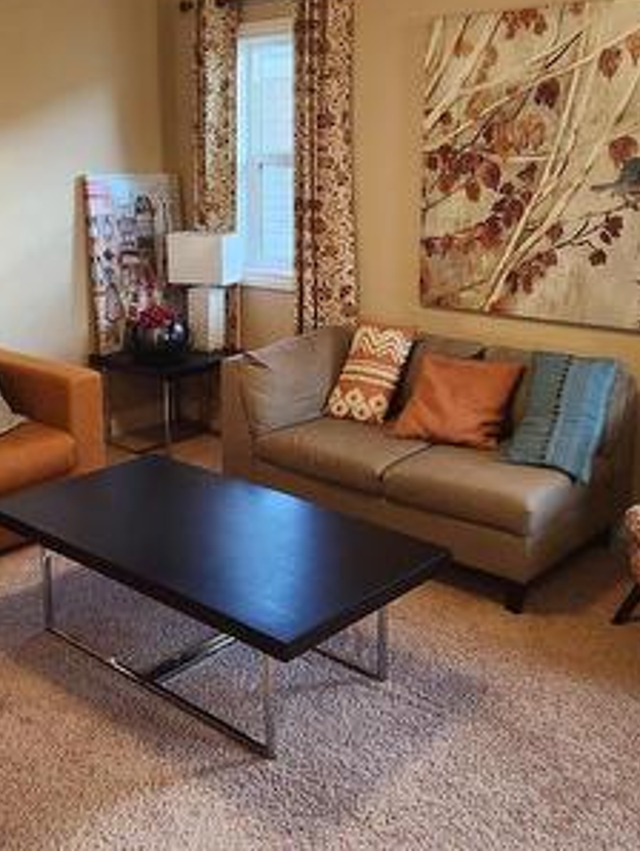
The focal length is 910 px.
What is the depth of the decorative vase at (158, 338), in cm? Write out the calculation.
Edge pixels: (128, 340), (187, 340)
Real span ≈ 29.2 cm
Span in pixels = 187 - 128 = 59 px
Distance from the camera = focal length · real span / span in pixels = 910 · 29.2 / 59 = 450.4 cm
